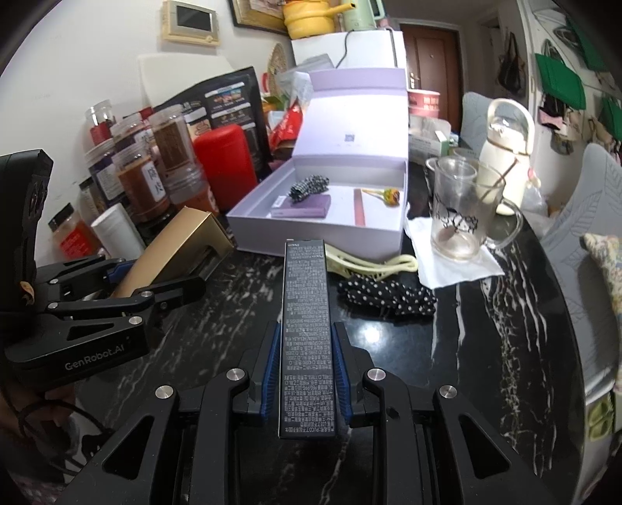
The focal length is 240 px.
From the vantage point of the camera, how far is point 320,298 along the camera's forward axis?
127 millimetres

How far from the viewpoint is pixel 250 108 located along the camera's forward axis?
16.56 inches

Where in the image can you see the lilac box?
(311, 234)

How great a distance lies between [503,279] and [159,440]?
0.333m

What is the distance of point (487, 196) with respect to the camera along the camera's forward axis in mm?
180

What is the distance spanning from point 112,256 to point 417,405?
391 mm

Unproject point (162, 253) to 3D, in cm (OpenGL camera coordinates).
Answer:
(-9.6, 0.8, -13.9)

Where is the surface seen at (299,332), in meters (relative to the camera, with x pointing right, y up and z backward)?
(-0.003, -0.033, -0.113)

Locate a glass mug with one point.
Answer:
(458, 217)

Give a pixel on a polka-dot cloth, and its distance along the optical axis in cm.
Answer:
(384,297), 21.3 cm

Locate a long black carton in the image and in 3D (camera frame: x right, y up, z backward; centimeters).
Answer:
(305, 330), at (0.0, -3.2, -11.4)

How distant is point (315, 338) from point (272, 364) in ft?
0.093

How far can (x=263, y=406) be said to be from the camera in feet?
0.217

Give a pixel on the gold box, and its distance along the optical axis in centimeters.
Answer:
(175, 249), 13.7 centimeters

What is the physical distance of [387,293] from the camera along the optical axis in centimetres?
21.3

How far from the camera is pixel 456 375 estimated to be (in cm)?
16.2

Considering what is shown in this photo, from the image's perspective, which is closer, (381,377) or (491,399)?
(381,377)

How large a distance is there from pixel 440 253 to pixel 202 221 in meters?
0.265

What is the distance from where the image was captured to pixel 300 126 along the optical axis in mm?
460

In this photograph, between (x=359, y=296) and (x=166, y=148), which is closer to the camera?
(x=359, y=296)

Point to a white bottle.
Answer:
(505, 155)

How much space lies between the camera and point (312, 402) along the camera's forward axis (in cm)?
8.9

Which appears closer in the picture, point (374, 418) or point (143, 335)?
point (374, 418)
